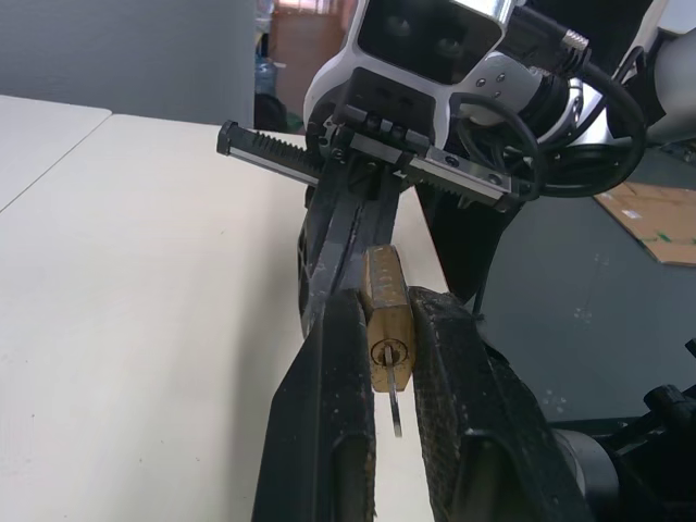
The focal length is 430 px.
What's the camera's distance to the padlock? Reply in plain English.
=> The estimated depth of the padlock from the camera is 91 mm.
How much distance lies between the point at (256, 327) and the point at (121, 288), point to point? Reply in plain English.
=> Straight-line distance, the point at (256, 327) to the point at (121, 288): 106 mm.
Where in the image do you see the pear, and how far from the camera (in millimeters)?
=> The camera can't see the pear from here.
